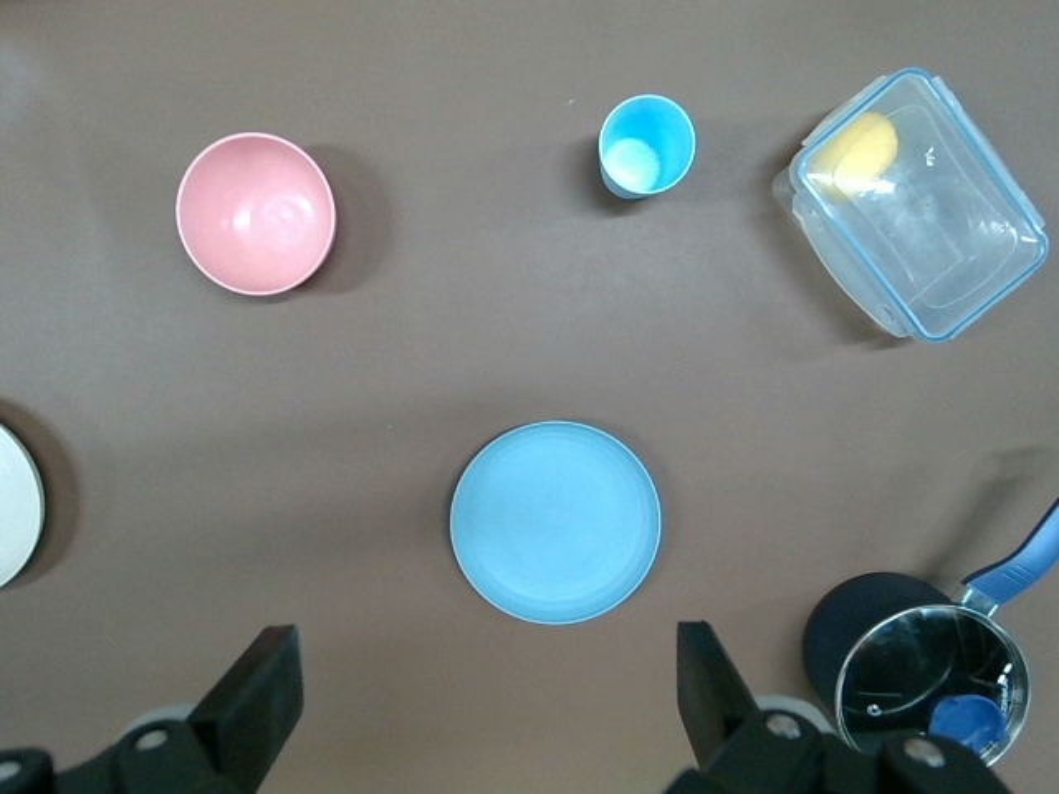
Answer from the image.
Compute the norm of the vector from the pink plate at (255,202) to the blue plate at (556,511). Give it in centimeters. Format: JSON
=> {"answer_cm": 39.7}
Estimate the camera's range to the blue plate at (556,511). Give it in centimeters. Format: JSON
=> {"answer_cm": 62.2}
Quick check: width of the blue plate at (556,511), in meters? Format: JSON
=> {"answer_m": 0.200}
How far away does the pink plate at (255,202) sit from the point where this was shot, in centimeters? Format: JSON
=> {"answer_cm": 57.1}
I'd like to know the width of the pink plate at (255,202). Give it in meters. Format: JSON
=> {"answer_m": 0.133}
